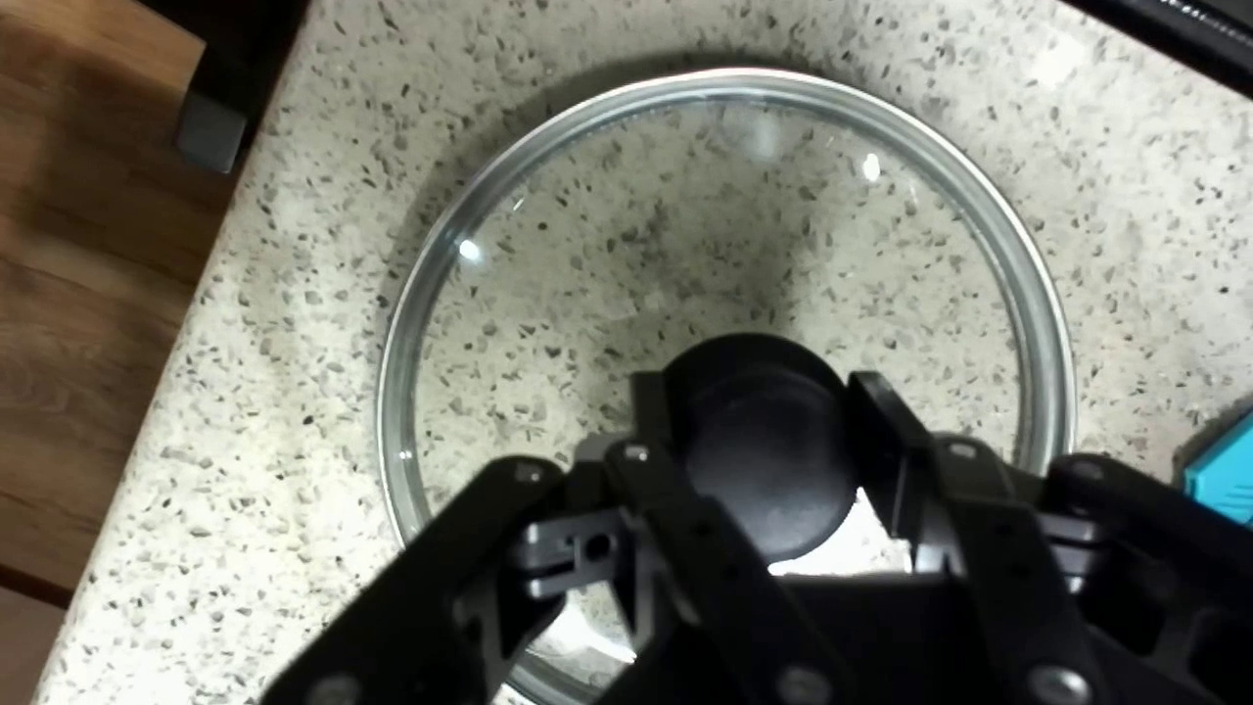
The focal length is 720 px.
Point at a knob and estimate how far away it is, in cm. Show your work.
Pixel: (769, 481)
Opposite edges: (742, 334), (786, 559)
Apparent size = √((786 − 742)² + (559 − 334)²) = 229 px
True size ≈ 5.2 cm
Depth = focal length × true size / apparent size = 720 × 5.2 / 229 = 16.3 cm
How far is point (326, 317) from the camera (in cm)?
20.0
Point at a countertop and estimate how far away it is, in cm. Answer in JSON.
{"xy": [265, 421], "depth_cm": 20.2}
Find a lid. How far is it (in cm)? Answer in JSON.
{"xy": [705, 236], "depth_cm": 20.2}
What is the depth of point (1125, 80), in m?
0.204
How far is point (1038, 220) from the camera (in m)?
0.207
